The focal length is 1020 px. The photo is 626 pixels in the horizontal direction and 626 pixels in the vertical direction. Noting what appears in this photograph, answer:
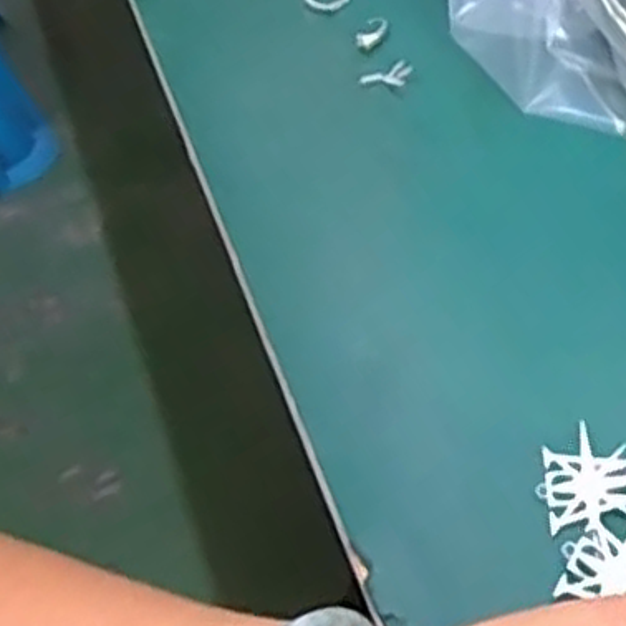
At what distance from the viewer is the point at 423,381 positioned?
1.228ft

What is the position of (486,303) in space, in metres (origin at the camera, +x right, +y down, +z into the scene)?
(0.065, -0.003, 0.385)

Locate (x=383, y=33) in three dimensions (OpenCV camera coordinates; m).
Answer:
(0.032, -0.128, 0.460)

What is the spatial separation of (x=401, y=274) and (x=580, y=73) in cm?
12.2

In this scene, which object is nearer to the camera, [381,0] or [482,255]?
[482,255]

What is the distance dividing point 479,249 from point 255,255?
0.087 metres

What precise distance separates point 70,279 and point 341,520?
3.345ft

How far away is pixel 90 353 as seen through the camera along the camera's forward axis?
1.252 metres

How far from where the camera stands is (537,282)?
15.14 inches

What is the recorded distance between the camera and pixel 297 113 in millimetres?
441

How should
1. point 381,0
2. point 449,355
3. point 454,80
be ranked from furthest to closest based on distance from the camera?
point 381,0 → point 454,80 → point 449,355

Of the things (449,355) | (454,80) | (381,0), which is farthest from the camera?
(381,0)

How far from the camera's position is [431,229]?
0.401 meters

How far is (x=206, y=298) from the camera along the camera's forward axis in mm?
1214

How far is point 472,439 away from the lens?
1.179ft

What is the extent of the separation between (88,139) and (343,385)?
3.472 feet

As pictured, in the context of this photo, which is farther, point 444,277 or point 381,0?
point 381,0

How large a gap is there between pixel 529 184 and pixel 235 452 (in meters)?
0.821

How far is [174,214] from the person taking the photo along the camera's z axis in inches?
50.26

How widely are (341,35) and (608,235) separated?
159 millimetres

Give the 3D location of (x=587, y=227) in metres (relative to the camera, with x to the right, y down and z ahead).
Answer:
(0.107, -0.033, 0.390)

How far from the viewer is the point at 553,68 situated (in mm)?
419
